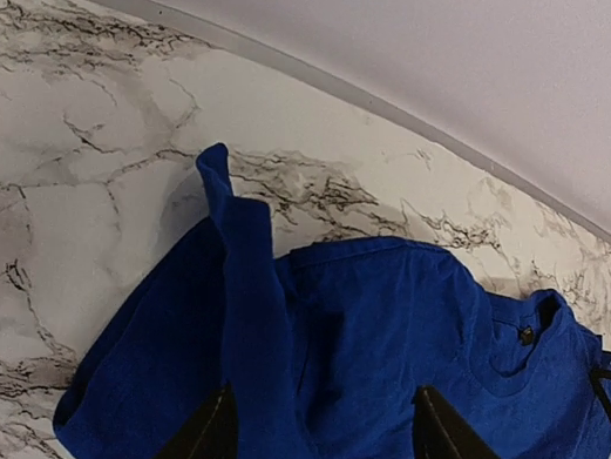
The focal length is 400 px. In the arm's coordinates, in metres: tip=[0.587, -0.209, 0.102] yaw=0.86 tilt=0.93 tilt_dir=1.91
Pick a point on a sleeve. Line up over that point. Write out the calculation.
Sleeve: pixel (237, 263)
Where the gripper would land: (242, 383)
Gap right in the image ≈ -0.003 m
Gap up in the image ≈ 0.048 m
Image right, in the arm's axes = (cos(yaw), sin(yaw)) = (cos(0.86), sin(0.86)) = (0.652, 0.758)
Image up, in the arm's axes = (-sin(yaw), cos(yaw)) = (-0.758, 0.652)
Move = gap right * image right + gap up * image up = -0.003 * (0.652, 0.758) + 0.048 * (-0.758, 0.652) = (-0.038, 0.029) m
New position = tip + move = (0.587, -0.209) + (-0.038, 0.029) = (0.549, -0.180) m
Length of the move = sqrt((-0.038)^2 + 0.029^2) = 0.048 m
Lined up already (within 0.02 m)? 0.048 >= 0.02, so no
